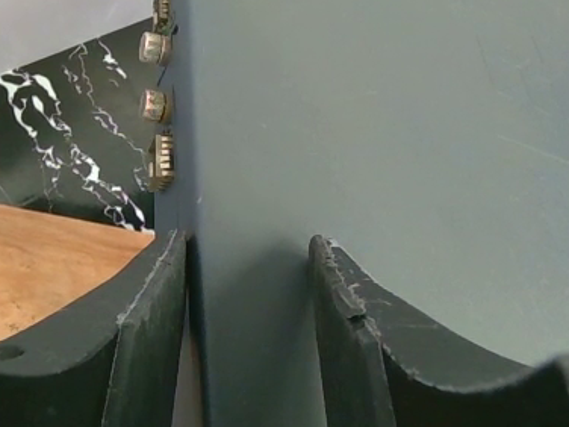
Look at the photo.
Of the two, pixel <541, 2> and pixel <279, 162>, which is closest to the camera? Pixel <279, 162>.
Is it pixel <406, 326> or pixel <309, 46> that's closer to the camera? Pixel <406, 326>.
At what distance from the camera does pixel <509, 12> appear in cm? Approx. 26.2 centimeters.
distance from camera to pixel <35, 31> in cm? Approx. 43.8 centimeters.
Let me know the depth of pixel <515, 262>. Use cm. Approx. 19.8 centimeters.
